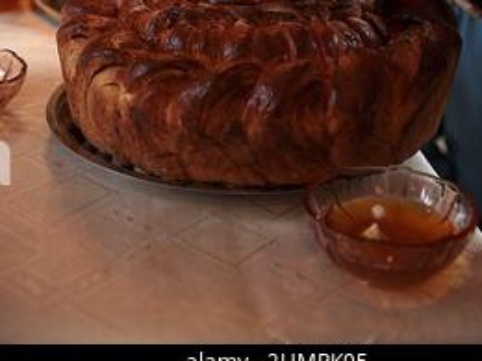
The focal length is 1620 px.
From where this photo was taken, how far away is the point at (267, 141)?
119.2cm

Could you estimate how far the braided bread loaf seen at (251, 73) is from the camera?
120.2cm

Depth of the glass bowl of honey seen at (390, 223) from the viewer?
115.2cm

In this picture, how far from the camera is the point at (347, 193)?
117.0cm

need distance the glass bowl of honey seen at (390, 223) to the braided bread loaf seen at (251, 73)
15.1cm

what depth is the point at (243, 199) at
123.7cm

How far into the scene is the point at (12, 182), counting from the camera?
125.5cm

